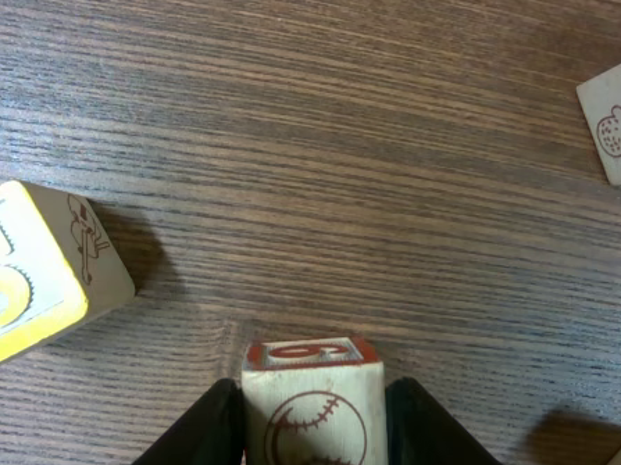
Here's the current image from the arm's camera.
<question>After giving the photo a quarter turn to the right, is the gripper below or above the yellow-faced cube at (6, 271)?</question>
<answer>Below</answer>
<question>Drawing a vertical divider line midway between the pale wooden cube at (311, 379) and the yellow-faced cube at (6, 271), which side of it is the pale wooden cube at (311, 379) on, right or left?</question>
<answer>Right</answer>
